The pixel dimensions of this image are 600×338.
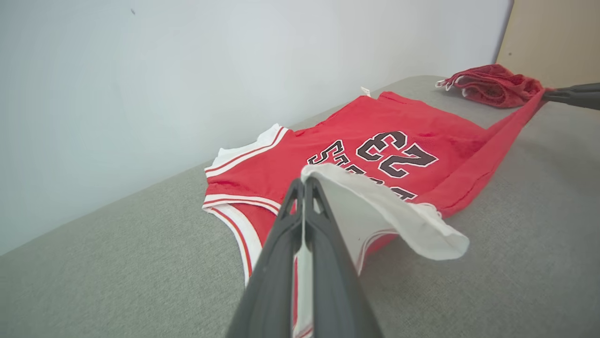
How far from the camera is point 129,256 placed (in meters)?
0.261

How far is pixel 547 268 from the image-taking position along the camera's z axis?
0.674 ft

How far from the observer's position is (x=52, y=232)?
1.078ft

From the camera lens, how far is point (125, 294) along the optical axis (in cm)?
22.5

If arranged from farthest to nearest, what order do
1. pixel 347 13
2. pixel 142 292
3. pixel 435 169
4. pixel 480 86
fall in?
pixel 347 13, pixel 480 86, pixel 435 169, pixel 142 292

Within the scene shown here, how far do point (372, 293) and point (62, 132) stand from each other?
22.34 inches

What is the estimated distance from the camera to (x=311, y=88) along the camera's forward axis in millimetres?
633

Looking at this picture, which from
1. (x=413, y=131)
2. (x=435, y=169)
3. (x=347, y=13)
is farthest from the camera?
(x=347, y=13)

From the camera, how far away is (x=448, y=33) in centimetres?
82.0

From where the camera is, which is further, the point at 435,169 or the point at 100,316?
the point at 435,169

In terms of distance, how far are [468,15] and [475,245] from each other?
100.9 centimetres

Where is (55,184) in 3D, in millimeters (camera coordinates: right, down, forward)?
(-480, 12, 420)

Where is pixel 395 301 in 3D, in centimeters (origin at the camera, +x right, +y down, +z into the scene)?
(8.4, 10.9, 19.7)

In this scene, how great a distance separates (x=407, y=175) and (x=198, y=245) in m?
0.270

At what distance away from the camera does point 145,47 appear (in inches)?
15.92

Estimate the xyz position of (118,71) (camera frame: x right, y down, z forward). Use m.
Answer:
(-0.332, -0.195, 0.400)

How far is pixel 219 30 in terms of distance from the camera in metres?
0.456

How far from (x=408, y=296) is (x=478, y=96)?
44.1cm

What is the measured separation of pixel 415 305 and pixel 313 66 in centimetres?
58.5

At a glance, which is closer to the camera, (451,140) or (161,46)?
(451,140)

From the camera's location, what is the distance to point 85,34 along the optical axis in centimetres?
35.4

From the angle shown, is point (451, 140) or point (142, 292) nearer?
point (142, 292)

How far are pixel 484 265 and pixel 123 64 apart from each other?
60.9 centimetres
